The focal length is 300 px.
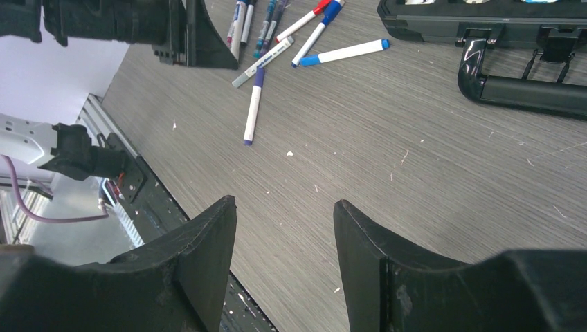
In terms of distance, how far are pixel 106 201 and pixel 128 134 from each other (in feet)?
0.515

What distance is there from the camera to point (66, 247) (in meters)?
0.726

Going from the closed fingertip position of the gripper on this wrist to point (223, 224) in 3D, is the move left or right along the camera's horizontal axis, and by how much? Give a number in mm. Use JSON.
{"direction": "left", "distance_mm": 24}

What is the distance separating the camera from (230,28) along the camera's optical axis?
53.4cm

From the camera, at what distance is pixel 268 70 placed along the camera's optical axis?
0.467 m

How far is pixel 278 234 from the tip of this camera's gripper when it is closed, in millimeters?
264

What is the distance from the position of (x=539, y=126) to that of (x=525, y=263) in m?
0.316

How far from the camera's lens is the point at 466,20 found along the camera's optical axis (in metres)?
0.271

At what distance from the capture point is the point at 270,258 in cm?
40.5

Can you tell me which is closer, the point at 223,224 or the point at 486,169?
the point at 223,224

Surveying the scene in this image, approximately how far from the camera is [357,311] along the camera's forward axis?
9.8 centimetres

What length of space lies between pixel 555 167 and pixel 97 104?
90.8cm

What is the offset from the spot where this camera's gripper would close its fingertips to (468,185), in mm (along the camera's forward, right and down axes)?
(145, 180, -2)

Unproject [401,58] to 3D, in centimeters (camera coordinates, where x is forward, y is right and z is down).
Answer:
(35.3, 13.3, -13.2)

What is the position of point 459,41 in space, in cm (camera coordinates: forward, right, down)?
(28.0, 16.0, -12.2)

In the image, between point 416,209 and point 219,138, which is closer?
point 416,209

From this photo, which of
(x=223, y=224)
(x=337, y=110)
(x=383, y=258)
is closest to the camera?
(x=383, y=258)

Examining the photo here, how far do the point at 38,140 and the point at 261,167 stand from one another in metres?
0.379

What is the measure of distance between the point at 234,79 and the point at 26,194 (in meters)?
0.816

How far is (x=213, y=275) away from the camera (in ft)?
0.347

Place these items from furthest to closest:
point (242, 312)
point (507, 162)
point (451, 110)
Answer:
point (242, 312) > point (451, 110) > point (507, 162)

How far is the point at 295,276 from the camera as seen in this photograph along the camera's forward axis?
0.379m

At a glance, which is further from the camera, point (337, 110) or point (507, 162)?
point (337, 110)

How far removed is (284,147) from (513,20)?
279 millimetres

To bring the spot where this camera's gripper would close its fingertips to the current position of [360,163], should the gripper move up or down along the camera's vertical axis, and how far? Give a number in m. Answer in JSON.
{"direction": "up", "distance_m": 0.025}

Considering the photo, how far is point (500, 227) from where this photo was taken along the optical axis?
0.274 metres

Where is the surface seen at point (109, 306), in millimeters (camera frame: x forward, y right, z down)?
(51, -31, 23)
